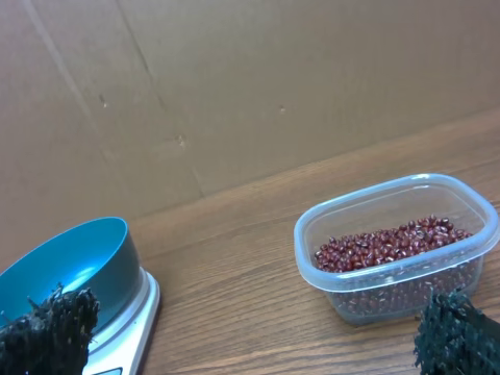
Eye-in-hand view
What is the depth value of the scale @ <117, 347> in cm?
Around 33.8 centimeters.
How far does the arm still need to advance before the fingertips are even with the bowl @ <383, 292> in cm?
Around 13.1 centimeters.
lateral/vertical alignment correction for the scale @ <117, 347>
[cm]
Left: 14.7 centimeters / down: 21.7 centimeters.
Relative to my fingertips, how far to the side is the bowl @ <383, 292> in cm?
Right: 9.3 centimeters.
